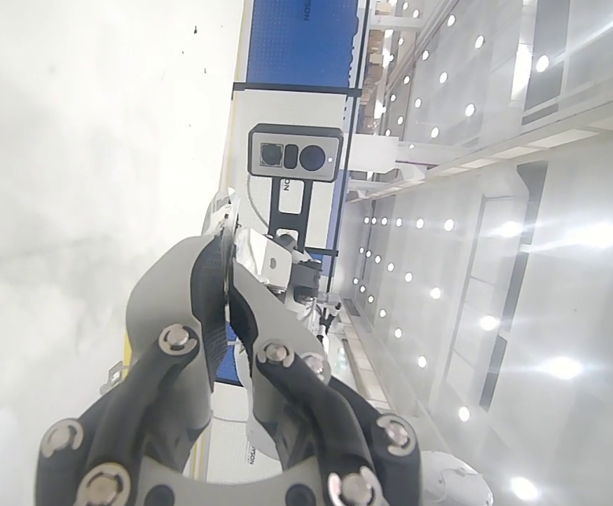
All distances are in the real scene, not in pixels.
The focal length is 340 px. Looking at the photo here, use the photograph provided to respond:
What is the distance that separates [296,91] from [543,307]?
3761 mm

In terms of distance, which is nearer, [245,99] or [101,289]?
[101,289]

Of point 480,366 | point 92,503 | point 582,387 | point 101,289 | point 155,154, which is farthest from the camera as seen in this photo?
point 480,366

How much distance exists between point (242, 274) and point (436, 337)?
613.6 centimetres

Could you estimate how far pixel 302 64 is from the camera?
115.64 inches

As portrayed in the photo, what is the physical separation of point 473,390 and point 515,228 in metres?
2.261

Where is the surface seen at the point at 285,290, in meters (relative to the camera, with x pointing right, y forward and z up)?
(-0.012, 0.187, -0.021)

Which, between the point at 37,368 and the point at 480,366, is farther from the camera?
the point at 480,366

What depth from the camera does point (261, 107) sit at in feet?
9.880

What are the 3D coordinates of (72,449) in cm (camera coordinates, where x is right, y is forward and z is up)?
(-4.8, 5.9, -4.1)

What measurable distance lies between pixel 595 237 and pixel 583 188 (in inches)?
21.70

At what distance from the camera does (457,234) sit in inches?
219.70

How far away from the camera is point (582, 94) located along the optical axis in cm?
381.4

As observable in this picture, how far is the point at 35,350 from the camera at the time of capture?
0.220 metres

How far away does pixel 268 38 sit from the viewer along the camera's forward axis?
2.918 meters

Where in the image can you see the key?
(225, 227)

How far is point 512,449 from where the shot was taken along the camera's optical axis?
175.07 inches

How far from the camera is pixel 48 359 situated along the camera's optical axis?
0.237 meters
